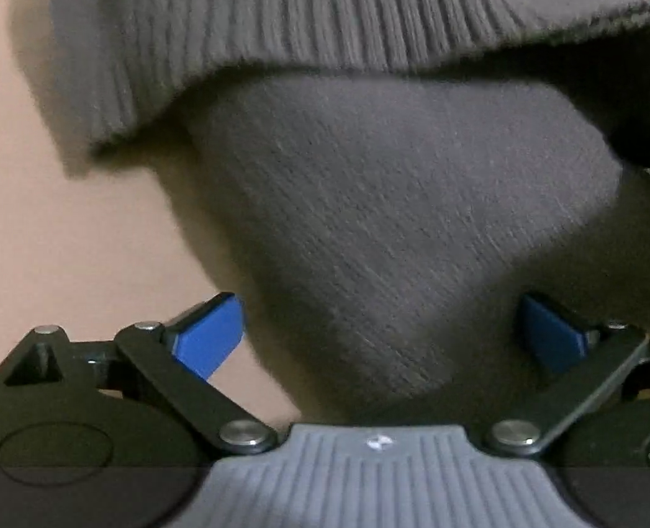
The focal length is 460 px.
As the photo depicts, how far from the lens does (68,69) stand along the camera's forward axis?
5.69 inches

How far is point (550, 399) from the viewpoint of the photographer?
0.229 ft

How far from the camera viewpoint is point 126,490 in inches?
2.03

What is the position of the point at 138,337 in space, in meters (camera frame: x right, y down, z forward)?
(-0.041, 0.017, 0.097)

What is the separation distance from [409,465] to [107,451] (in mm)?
42

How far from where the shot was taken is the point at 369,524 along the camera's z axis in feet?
0.158

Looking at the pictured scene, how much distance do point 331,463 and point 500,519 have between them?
23 mm

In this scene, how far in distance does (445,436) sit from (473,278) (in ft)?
0.264

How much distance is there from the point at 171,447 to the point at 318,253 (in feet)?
0.272

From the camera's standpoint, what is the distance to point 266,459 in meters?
0.061

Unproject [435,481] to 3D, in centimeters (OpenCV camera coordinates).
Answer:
(1.3, 2.8, 5.4)

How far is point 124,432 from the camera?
2.45 inches

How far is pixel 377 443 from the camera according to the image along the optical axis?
6.4cm

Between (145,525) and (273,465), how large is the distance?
0.065 ft

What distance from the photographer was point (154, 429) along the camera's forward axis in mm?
64

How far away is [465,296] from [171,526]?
0.358ft

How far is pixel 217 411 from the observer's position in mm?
73

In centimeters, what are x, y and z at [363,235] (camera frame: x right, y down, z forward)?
(1.1, -0.8, 13.5)
